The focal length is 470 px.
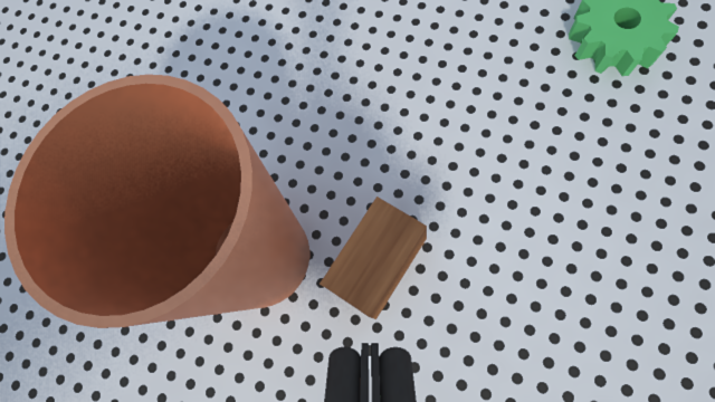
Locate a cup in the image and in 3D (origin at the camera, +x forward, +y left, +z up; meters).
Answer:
[149,210], at (0.185, 0.082, -0.004)

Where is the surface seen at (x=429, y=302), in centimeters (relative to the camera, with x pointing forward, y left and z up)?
(21.7, -3.3, -4.7)

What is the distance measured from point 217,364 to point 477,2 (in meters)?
0.23

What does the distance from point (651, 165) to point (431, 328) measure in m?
0.13

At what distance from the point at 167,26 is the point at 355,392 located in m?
0.25

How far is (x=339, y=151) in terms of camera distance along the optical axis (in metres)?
0.24

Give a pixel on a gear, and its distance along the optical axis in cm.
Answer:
(618, 40), 22.4 cm

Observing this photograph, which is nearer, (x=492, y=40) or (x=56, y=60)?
(x=492, y=40)

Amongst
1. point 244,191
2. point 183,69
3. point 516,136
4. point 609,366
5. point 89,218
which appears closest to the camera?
point 244,191

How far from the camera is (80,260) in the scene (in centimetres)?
14.8

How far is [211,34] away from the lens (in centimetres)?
27.5

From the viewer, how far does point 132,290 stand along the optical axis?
0.520 ft

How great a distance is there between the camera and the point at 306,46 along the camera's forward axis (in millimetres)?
264

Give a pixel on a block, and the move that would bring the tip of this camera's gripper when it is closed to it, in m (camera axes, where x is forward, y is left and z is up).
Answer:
(375, 258), offset (0.062, -0.004, 0.024)

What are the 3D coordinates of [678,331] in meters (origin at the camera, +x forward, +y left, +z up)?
(0.200, -0.137, -0.055)

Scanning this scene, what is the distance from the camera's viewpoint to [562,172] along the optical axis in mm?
225

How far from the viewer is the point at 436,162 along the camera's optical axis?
0.23 meters

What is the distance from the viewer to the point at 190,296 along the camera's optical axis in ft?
0.39

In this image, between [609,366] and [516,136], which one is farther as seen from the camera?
[516,136]

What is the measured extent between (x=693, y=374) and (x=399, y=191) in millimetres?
146
